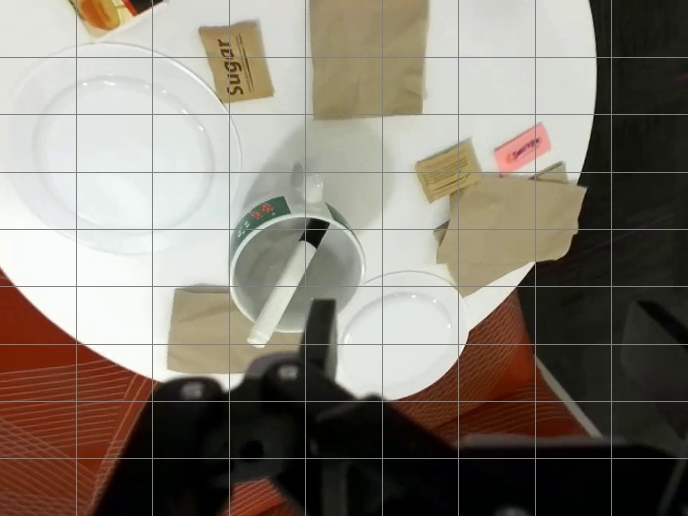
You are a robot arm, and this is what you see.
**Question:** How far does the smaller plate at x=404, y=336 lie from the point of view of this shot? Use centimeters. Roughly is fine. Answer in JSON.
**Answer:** {"result_cm": 65}

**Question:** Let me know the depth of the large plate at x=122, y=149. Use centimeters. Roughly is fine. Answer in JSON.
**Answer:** {"result_cm": 48}

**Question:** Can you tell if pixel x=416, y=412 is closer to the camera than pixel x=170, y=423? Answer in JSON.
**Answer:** {"result": false}

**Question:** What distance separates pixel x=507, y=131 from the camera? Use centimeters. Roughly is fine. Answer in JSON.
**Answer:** {"result_cm": 55}

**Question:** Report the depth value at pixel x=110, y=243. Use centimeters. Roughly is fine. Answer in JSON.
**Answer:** {"result_cm": 52}

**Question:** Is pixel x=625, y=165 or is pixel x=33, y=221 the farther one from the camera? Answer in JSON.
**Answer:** {"result": "pixel x=625, y=165"}

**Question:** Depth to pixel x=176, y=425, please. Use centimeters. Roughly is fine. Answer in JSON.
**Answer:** {"result_cm": 10}

